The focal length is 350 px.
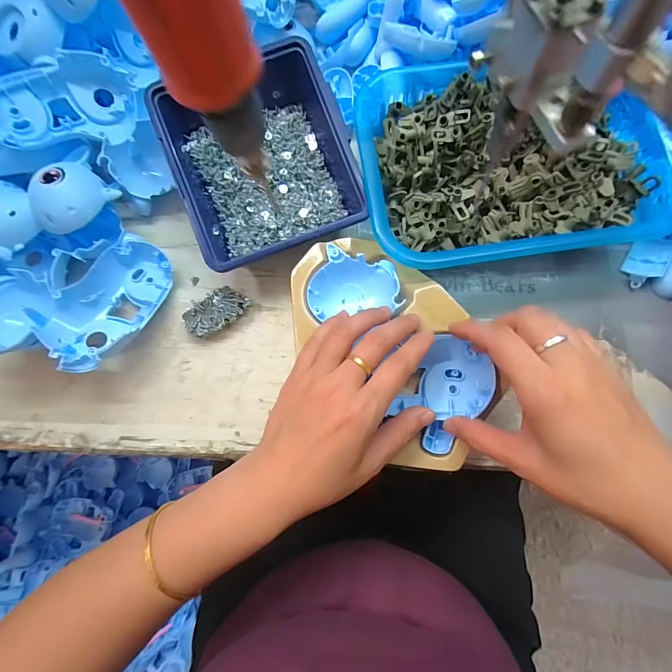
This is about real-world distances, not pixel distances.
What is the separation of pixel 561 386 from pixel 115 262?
0.365m

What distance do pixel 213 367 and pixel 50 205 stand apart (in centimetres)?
18.6

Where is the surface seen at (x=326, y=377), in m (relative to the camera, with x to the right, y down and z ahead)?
(-0.006, 0.027, 0.226)

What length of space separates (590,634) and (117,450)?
1170 mm

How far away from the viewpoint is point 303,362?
0.241 metres

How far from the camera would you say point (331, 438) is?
0.691 feet

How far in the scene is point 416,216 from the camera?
30.8 centimetres

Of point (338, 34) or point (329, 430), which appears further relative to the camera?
point (338, 34)

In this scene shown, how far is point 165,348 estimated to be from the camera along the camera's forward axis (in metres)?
0.323

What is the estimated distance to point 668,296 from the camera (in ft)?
1.049

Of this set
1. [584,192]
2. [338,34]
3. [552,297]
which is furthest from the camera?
[338,34]

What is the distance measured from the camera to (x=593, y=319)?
0.320 metres

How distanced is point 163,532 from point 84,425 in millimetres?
155

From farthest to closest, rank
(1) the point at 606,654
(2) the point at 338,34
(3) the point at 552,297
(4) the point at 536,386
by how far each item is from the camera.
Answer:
(1) the point at 606,654 > (2) the point at 338,34 > (3) the point at 552,297 > (4) the point at 536,386

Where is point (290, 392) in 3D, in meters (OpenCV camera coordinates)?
(-0.030, 0.038, 0.233)

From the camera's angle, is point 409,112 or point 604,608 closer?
point 409,112

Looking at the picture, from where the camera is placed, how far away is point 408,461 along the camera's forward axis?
272 millimetres

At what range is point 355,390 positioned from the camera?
218 mm

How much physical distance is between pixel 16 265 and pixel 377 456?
1.200 ft

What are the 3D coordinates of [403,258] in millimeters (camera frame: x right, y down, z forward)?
(53, -60, 274)

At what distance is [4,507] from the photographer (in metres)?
0.709

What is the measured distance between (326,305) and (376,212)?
85 mm

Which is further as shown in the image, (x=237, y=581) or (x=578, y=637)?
(x=578, y=637)
